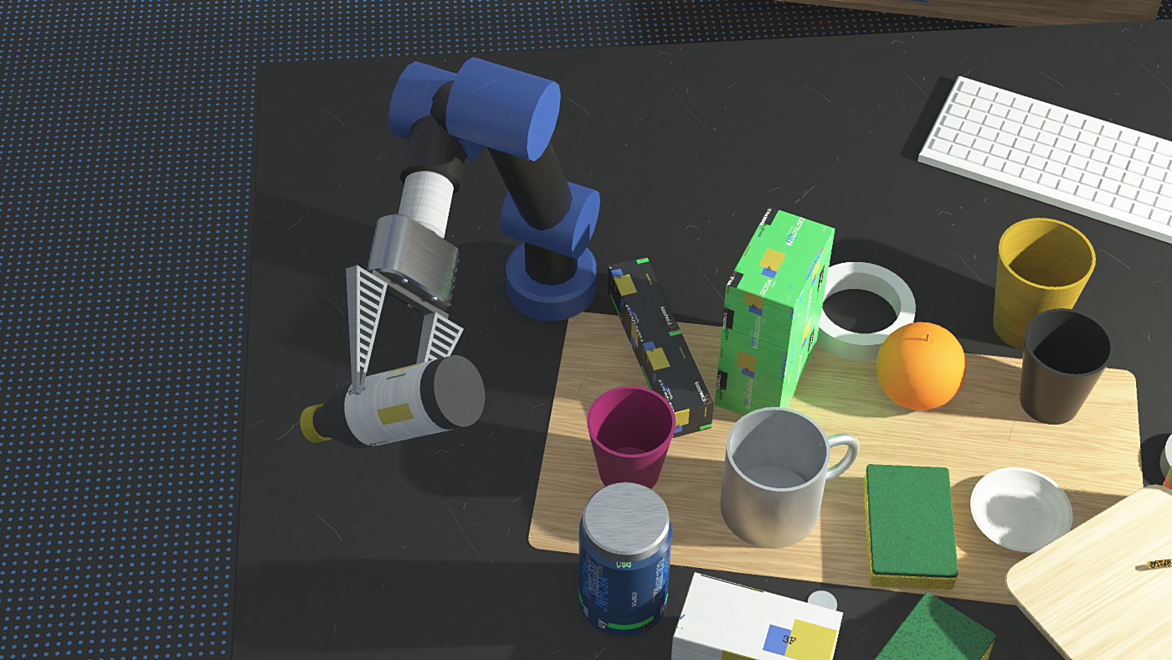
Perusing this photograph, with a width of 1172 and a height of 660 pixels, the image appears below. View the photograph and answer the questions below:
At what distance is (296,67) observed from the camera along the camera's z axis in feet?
6.461

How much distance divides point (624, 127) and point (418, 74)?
1.389ft

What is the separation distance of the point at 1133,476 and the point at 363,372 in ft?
2.311

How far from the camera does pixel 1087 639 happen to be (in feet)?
4.728

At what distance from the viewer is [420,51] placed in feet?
10.408

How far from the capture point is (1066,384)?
5.271ft

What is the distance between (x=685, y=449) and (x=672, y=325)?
0.394ft

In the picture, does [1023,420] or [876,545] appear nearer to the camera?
[876,545]

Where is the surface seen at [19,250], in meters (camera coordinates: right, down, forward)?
(-0.893, -0.125, 2.875)

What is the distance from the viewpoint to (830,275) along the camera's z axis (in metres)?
1.751

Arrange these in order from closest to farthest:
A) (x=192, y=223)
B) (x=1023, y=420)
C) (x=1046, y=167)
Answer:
(x=1023, y=420) → (x=1046, y=167) → (x=192, y=223)

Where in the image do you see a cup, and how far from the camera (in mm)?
[1062,352], 1675 mm

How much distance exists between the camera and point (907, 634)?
1.486 metres

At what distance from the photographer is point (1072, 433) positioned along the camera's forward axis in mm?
1664

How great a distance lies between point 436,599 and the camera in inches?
61.09

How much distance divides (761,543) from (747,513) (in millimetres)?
41

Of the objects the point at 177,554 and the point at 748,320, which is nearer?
the point at 748,320

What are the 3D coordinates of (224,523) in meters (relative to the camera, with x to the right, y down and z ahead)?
(-0.506, 0.271, 2.554)
